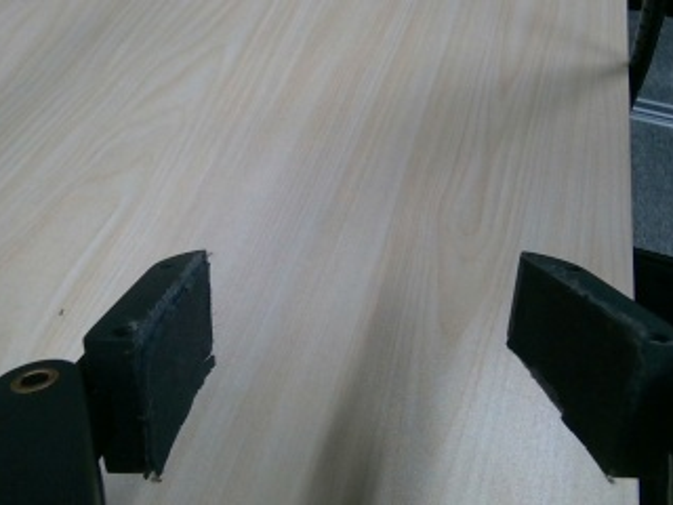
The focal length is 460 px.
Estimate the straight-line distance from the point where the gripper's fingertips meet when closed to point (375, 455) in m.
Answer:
0.078

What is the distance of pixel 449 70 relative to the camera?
0.270 m

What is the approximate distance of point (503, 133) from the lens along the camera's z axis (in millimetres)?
243

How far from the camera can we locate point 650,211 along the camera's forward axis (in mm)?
1071

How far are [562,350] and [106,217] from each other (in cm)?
19.7

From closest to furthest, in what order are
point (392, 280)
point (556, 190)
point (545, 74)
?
point (392, 280) < point (556, 190) < point (545, 74)

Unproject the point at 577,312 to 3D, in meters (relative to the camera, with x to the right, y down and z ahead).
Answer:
(0.043, 0.011, 0.082)

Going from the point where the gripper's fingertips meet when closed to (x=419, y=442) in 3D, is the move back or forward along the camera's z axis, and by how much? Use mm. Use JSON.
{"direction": "forward", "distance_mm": 47}

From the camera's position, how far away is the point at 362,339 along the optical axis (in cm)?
18.1

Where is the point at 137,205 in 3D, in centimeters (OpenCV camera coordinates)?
(-9.4, -2.2, 21.3)

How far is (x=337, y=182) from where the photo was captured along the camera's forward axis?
0.223 meters

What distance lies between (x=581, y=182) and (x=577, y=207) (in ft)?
0.055

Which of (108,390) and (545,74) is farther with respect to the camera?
(545,74)

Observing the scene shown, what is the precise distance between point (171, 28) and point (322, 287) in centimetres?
21.1

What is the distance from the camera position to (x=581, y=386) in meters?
0.081

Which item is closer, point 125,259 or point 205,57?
point 125,259

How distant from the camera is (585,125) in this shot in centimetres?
24.8

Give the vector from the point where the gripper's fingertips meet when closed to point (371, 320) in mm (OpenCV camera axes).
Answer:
(8, 20, 71)

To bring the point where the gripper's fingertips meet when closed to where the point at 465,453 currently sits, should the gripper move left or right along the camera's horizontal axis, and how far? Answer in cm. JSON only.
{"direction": "right", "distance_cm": 3.9}

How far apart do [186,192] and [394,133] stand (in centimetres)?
11.1

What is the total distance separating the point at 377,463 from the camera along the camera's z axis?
0.157 metres

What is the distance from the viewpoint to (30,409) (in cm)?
5.8

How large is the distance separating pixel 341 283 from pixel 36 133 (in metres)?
0.184

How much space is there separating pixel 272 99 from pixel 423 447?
0.191 m

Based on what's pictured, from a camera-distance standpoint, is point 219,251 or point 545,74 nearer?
point 219,251

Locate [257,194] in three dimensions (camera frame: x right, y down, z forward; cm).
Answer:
(-3.8, -2.8, 21.8)

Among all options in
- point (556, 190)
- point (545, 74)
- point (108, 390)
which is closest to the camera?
point (108, 390)
